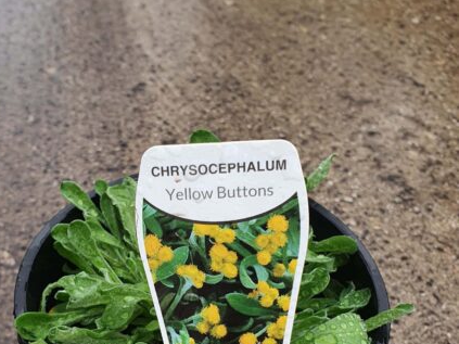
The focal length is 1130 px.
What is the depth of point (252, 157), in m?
0.372
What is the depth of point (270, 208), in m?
0.378
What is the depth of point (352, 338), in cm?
39.6
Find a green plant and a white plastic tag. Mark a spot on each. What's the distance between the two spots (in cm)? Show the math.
Green plant: at (126, 326), depth ≈ 41.6 cm
White plastic tag: at (227, 287), depth ≈ 39.2 cm
Offset across the image ≈ 3.9 cm
Depth offset = 41.6 - 39.2 = 2.4 cm
Distance = √(offset across the image² + depth offset²) = √(3.9² + 2.4²) = 4.6 cm
